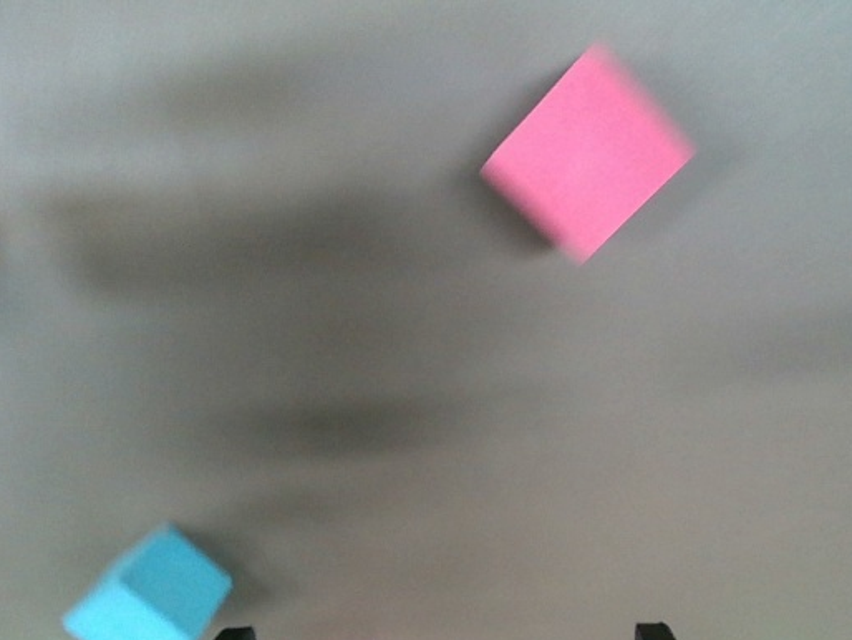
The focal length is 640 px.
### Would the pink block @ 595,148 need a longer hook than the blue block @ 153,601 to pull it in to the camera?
no

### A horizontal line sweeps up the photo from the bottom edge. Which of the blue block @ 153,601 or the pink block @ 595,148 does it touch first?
the blue block

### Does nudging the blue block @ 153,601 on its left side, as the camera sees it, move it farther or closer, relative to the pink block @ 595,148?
closer

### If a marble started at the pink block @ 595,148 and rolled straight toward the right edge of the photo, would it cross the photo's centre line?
no

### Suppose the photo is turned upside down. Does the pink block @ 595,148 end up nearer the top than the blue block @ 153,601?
no

